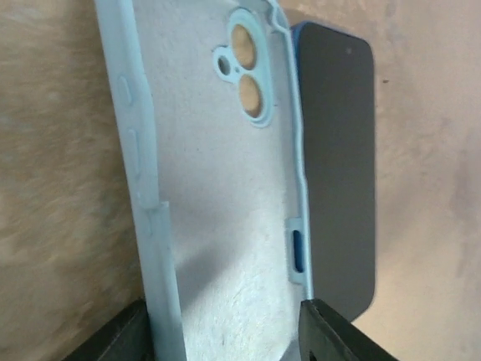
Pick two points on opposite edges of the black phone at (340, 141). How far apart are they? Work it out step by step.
Actual span ≈ 14.6 cm
Edge pixels: (331, 29), (355, 318)
Span in pixels = √((355 − 331)² + (318 − 29)²) = 290 px
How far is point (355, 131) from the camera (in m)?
0.16
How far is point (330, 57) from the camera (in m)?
0.14
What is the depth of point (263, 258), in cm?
12.9
